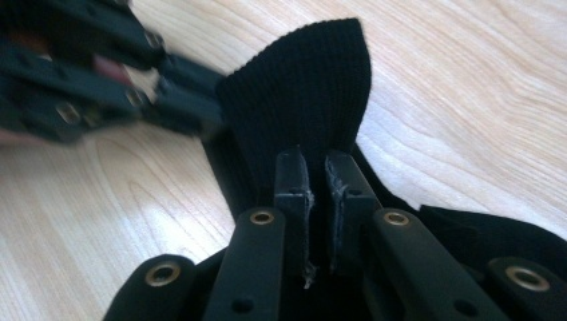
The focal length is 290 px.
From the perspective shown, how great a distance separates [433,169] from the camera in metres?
0.142

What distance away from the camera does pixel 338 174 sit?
8.6 cm

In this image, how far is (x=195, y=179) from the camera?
157 millimetres

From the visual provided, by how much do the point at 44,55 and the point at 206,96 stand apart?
0.055 m

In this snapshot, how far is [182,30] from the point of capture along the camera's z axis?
0.646 feet

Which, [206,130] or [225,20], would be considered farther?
[225,20]

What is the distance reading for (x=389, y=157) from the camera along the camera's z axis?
14.7 cm

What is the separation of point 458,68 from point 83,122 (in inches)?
7.16

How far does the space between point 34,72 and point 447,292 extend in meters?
0.127

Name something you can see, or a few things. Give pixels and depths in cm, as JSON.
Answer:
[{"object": "black cloth", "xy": [301, 94], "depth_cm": 10.9}]

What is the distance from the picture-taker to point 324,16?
0.605ft

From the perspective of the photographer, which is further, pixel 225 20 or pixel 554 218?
pixel 225 20

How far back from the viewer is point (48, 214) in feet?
0.533

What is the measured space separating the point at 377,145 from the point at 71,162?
0.177 metres

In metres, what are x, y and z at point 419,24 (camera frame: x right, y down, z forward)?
(0.082, -0.081, 0.173)

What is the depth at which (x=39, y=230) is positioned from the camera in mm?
160

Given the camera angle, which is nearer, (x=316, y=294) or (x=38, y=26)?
(x=316, y=294)

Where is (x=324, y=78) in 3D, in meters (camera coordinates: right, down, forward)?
(0.016, -0.031, 0.110)
